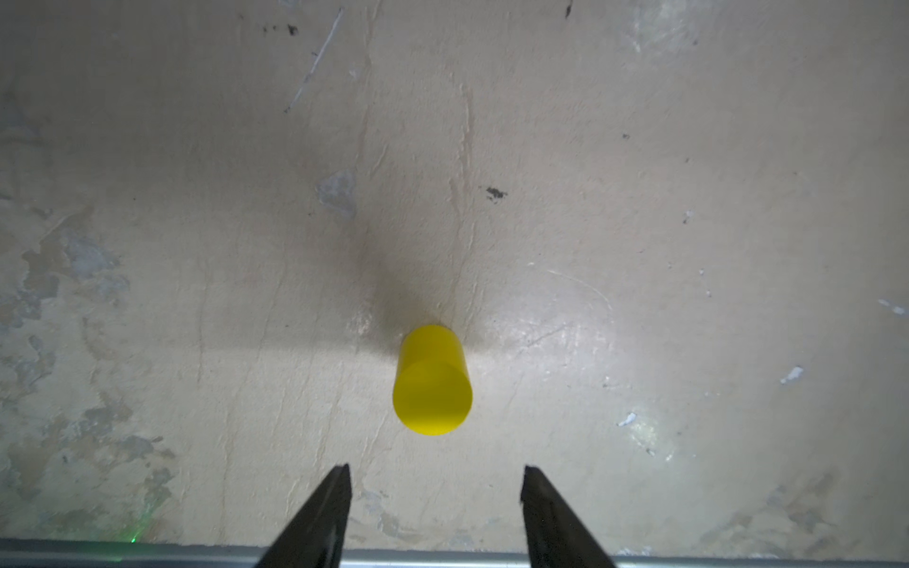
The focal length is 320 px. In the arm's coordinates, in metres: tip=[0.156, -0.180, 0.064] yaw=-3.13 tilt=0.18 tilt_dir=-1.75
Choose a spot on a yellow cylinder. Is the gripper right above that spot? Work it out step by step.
Yellow cylinder: pixel (433, 393)
Going straight down, the gripper lands at: (431, 403)
Offset right in the picture ≈ 0.001 m
Offset up in the picture ≈ 0.004 m
Picture right, in the arm's axes = (cos(yaw), sin(yaw)) = (cos(-3.13), sin(-3.13)) = (-1.000, -0.012)
Picture up, in the arm's axes = (-sin(yaw), cos(yaw)) = (0.012, -1.000)
Move = offset right · picture right + offset up · picture up = 0.001 · (-1.000, -0.012) + 0.004 · (0.012, -1.000) = (-0.001, -0.004) m
Target = tip + move = (0.156, -0.180) + (-0.001, -0.004) = (0.155, -0.184) m
Distance to move = √((-0.001)² + (-0.004)²) = 0.004 m
Lined up (within 0.02 m)? 0.004 < 0.02, so yes
